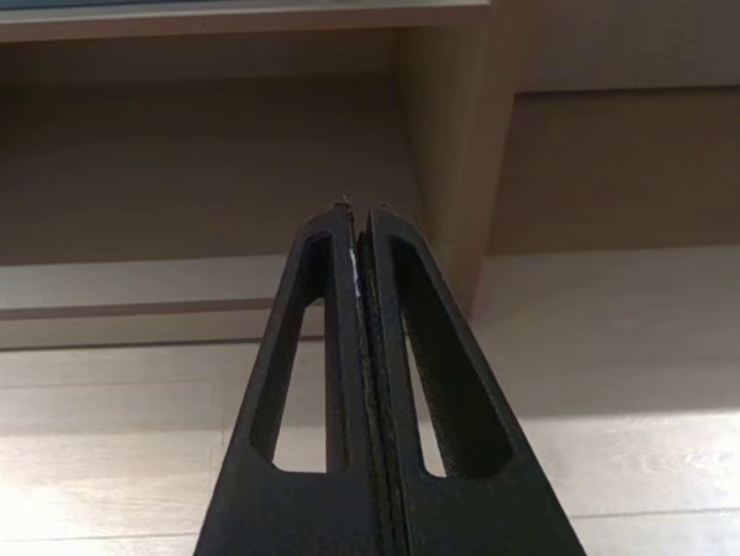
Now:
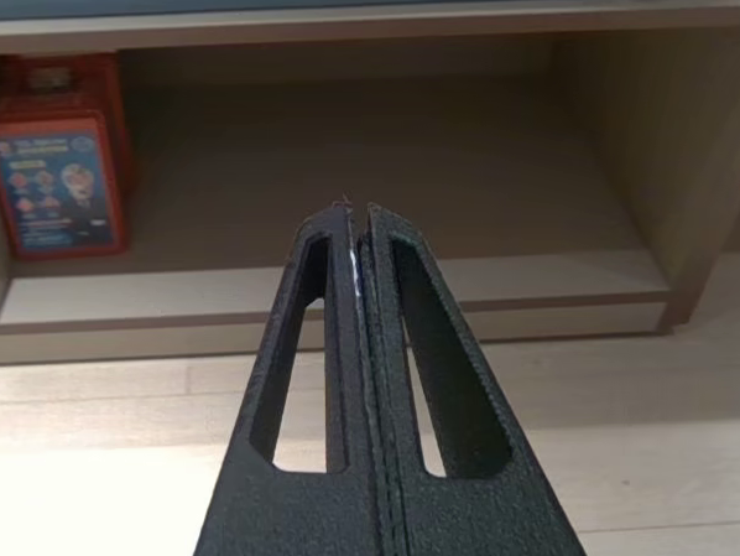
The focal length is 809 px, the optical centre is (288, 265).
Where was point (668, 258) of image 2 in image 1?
[441, 257]
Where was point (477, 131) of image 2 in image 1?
[297, 131]
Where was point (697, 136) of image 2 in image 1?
[451, 136]
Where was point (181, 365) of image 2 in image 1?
out of view
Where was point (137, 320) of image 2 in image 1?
out of view
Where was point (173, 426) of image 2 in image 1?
out of view
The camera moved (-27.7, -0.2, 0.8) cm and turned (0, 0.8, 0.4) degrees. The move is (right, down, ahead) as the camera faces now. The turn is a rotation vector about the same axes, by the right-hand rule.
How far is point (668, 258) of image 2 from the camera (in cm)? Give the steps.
Match in image 1: (441, 257)
Lens distortion: small
Without the rotation = (441, 257) rotated by (0, -0.8, -0.4) degrees = (429, 256)
Shift in x = 429 − 668 = -239 px
Pixels from centre = 429 − 288 = 141 px
Depth = (focal length × move right − pixels from centre × move ahead) / shift = (809 × (-27.7) − 141 × 0.8) / (-239) = (-22409.3 − 112.8) / (-239) = -22522.1 / (-239) = 94.2 cm
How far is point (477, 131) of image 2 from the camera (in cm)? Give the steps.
Match in image 1: (297, 131)
Lens distortion: small
Without the rotation = (297, 131) rotated by (0, -0.8, -0.4) degrees = (285, 131)
Shift in x = 285 − 477 = -192 px
Pixels from centre = 285 − 288 = -3 px
Depth = (focal length × move right − pixels from centre × move ahead) / shift = (809 × (-27.7) − (-3) × 0.8) / (-192) = (-22409.3 − (-2.4)) / (-192) = -22406.9 / (-192) = 116.7 cm
